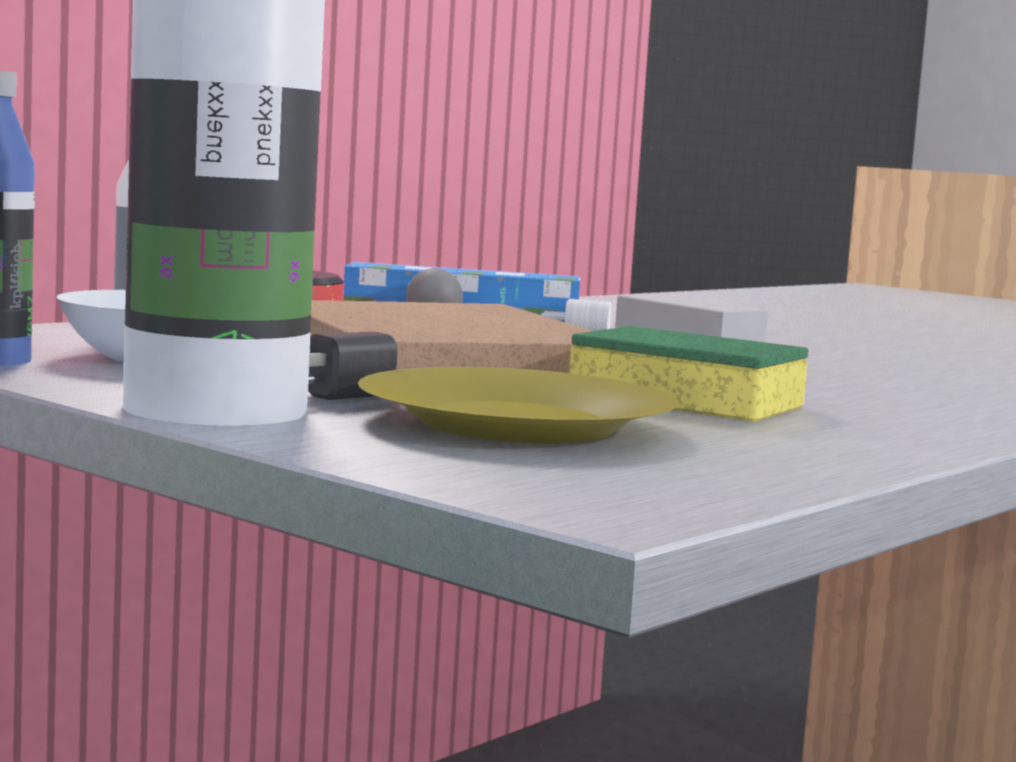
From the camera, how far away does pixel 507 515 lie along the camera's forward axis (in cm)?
57.5

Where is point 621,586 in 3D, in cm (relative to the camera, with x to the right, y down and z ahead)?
(3.9, 7.0, 53.3)

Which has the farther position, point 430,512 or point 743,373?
point 743,373

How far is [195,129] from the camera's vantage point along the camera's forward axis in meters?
0.697

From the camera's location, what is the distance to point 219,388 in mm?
714

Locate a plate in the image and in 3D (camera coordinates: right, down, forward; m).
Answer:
(517,401), at (0.005, 0.011, 0.811)

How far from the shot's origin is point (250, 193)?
0.705m

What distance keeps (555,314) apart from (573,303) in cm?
1.6

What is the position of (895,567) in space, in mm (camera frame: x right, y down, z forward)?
(470, 226, 1892)

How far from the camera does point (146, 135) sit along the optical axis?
70.9 centimetres

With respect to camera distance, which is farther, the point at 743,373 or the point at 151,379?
the point at 743,373

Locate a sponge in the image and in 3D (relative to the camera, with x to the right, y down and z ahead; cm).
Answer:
[698, 369], at (10.1, -0.6, 83.1)

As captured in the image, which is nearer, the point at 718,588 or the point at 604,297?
the point at 718,588

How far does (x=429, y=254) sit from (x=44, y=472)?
0.550 metres

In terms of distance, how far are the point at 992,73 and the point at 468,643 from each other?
9.325 ft

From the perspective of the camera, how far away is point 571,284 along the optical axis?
1.188m

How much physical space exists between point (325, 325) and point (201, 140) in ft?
0.922

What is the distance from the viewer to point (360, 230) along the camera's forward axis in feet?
5.698

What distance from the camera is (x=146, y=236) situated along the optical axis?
2.341 feet
